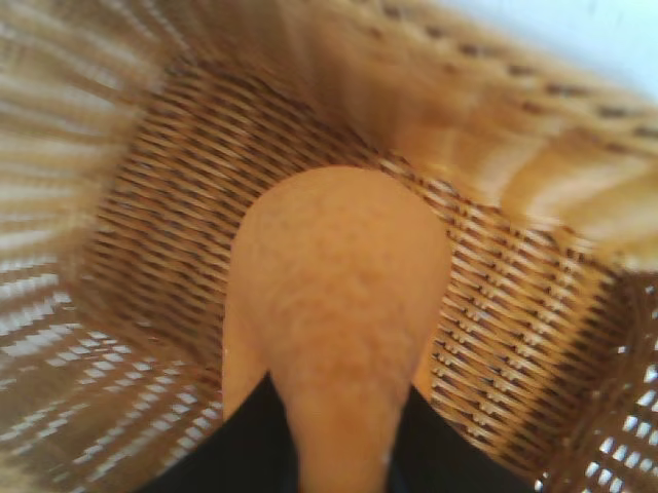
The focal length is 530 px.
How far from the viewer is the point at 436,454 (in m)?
0.07

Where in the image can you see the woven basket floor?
(166, 236)

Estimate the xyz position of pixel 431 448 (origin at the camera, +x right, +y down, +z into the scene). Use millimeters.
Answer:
(14, 30, 75)

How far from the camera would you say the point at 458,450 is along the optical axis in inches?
2.94

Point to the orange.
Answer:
(334,297)

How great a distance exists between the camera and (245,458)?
7.1cm

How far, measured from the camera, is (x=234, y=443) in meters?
0.07

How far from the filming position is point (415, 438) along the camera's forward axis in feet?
0.25

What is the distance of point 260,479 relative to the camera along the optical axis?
0.07m

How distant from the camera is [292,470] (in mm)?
68

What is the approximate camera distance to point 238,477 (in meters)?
0.07
